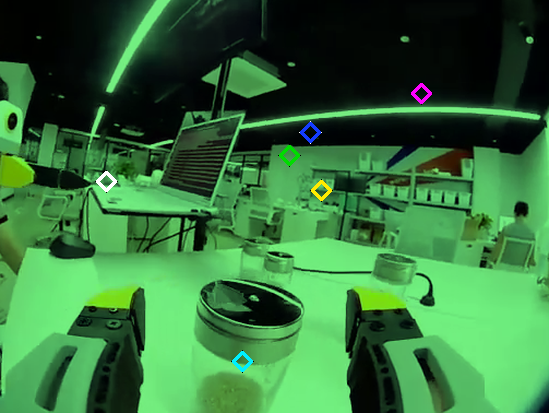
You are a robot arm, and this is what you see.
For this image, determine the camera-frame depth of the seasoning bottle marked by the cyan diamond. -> 0.08 meters.
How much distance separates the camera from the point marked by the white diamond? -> 1.82 meters.
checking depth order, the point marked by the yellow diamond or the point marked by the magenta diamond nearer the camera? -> The point marked by the magenta diamond.
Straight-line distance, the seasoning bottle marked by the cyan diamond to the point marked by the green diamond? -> 5.84 meters.
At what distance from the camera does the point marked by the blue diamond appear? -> 5.41 meters.
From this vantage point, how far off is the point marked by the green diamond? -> 5.75 meters.
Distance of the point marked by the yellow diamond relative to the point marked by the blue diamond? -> 1.45 meters.
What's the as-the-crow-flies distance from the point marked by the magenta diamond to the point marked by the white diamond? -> 4.45 meters.
